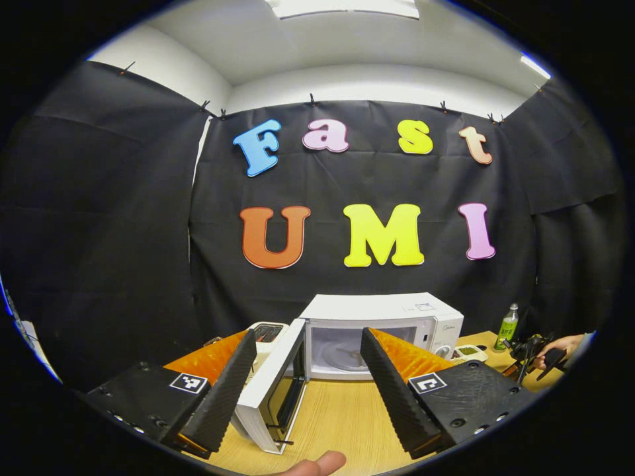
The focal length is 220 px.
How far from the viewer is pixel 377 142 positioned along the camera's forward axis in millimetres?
860

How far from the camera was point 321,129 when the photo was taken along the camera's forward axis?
2.969 feet

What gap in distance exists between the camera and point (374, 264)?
0.805 m

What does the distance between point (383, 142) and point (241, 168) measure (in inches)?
26.96

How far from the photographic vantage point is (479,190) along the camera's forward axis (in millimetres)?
765

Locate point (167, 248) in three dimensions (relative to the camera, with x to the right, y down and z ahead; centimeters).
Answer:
(-63.3, 5.0, 72.7)

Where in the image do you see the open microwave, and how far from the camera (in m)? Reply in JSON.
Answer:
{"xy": [380, 324], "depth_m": 0.409}

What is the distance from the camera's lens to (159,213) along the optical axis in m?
0.696

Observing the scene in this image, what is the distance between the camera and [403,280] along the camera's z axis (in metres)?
0.778

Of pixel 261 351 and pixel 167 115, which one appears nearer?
pixel 261 351

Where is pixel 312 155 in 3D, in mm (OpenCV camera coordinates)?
(-21, -427, 891)

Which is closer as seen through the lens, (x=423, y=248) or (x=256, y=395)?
(x=256, y=395)

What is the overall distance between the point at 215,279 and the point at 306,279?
16.31 inches

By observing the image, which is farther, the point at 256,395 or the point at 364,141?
the point at 364,141

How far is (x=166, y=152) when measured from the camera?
2.272 ft

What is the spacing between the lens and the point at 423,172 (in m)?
0.816

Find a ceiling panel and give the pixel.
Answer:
(344, 6)

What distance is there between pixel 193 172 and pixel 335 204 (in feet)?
2.289

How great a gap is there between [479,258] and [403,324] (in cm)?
62.3
